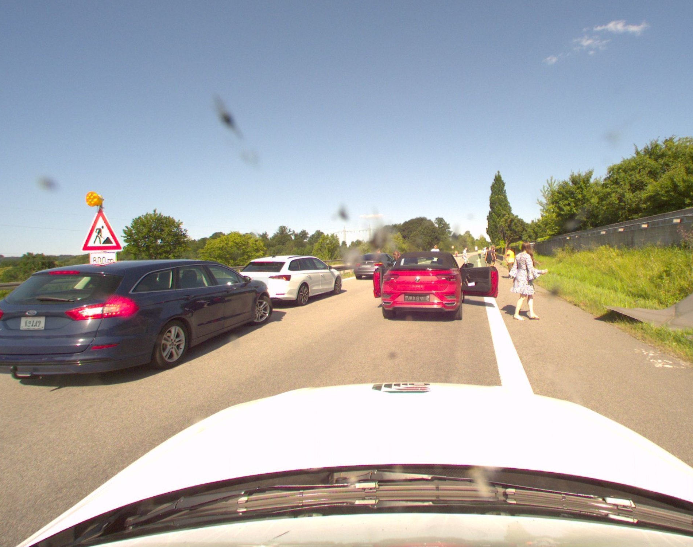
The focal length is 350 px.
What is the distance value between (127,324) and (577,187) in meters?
29.6

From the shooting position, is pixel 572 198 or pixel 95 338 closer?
pixel 95 338

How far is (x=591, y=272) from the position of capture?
16.0 metres

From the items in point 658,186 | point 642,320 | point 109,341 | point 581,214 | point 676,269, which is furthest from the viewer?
point 581,214

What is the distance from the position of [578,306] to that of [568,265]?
14.6 metres

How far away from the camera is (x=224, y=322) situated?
22.0 feet

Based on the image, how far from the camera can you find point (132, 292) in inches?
187

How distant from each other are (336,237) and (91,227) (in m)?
68.4

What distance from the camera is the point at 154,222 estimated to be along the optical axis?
39.3 m

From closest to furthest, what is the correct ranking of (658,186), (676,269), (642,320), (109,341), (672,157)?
(109,341)
(642,320)
(676,269)
(658,186)
(672,157)

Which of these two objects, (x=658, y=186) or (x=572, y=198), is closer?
(x=658, y=186)

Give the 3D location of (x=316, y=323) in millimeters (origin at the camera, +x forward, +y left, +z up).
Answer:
(7959, 593, -1048)

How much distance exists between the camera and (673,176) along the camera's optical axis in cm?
1326

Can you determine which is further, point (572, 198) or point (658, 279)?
point (572, 198)

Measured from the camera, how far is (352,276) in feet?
70.4

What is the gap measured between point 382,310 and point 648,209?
1527cm

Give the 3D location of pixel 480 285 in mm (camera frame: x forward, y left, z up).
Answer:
(8871, -3535, -326)

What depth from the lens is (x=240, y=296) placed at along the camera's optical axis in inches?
277

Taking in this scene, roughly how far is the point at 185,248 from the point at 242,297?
36027 mm

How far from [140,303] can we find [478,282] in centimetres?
729

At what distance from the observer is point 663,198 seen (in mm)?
13888

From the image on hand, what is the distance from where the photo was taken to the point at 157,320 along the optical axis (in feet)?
16.6

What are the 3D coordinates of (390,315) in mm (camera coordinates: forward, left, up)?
(7838, -1010, -903)
